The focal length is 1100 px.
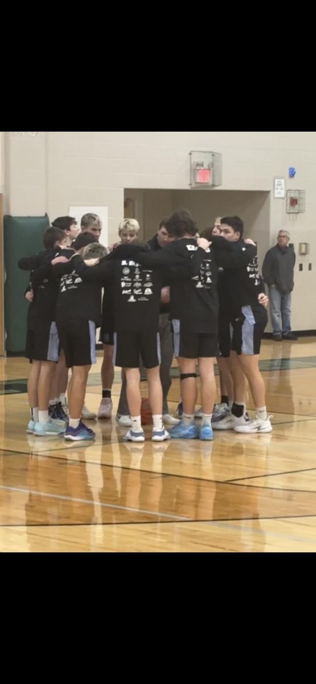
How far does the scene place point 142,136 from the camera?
16.0m

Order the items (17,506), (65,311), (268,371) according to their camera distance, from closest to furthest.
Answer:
(17,506) → (65,311) → (268,371)

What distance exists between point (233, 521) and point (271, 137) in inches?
488

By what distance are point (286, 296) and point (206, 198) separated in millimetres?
2153

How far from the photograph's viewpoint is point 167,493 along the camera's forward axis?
6.65 meters

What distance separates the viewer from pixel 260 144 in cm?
1748

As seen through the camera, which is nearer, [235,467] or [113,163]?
[235,467]

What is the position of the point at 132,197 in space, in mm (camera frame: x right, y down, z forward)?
(-414, -2306, 17609)

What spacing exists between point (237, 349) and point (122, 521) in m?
2.84

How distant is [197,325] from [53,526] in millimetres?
2841

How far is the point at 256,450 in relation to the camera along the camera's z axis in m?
8.12

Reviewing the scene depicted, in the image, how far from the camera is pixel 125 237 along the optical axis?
8289 mm

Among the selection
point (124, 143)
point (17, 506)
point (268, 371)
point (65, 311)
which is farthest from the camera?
point (124, 143)

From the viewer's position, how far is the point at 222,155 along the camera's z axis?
17141mm

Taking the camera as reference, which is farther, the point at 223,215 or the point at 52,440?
the point at 223,215

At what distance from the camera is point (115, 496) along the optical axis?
21.5ft

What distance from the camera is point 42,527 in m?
5.80

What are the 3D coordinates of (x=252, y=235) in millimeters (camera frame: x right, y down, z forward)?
(1544, -1740, 18062)

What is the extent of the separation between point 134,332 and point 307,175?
10.8m

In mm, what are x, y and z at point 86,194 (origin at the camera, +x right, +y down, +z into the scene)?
(-1013, -2095, 15633)

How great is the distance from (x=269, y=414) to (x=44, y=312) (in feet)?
7.94

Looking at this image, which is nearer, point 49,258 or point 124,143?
point 49,258

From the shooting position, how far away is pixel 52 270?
330 inches
